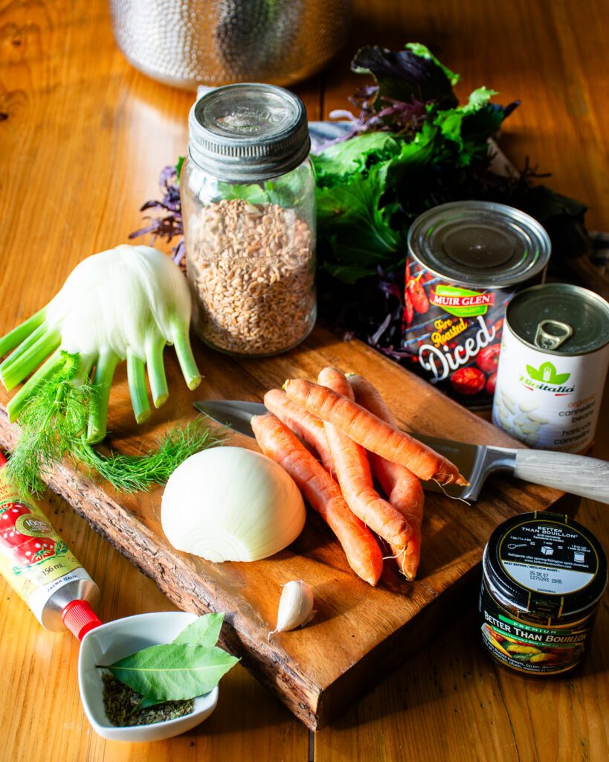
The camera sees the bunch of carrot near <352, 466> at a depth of 85.6 cm.
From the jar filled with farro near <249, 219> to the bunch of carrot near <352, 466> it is 19.1 cm.
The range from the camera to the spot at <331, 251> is 104.0 cm.
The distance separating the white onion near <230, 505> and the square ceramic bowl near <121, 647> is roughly 10.7 cm.
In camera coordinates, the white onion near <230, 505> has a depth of 80.9 cm.
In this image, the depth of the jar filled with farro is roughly 91.8 cm.
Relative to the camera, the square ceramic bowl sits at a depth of 79.5 cm.
